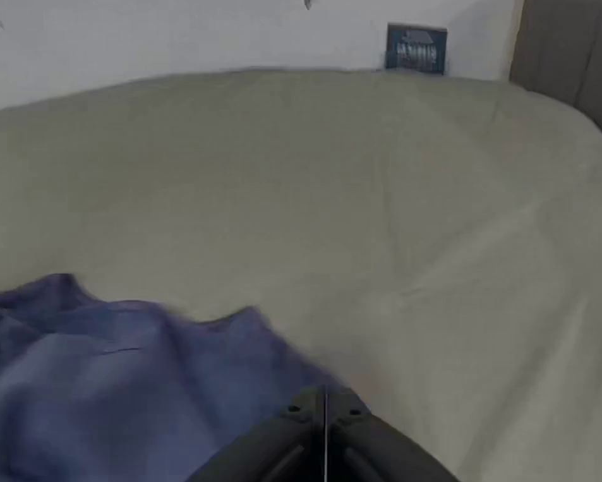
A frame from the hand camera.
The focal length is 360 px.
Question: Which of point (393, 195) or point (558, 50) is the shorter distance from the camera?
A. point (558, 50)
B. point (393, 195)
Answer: B.

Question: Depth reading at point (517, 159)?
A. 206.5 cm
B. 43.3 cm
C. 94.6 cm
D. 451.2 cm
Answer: B.

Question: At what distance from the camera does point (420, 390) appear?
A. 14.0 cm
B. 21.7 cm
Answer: B.

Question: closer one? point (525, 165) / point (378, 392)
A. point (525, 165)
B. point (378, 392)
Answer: B.

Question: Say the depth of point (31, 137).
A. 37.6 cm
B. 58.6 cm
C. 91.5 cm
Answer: B.

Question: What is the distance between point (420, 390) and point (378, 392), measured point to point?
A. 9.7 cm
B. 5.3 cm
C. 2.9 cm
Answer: C.

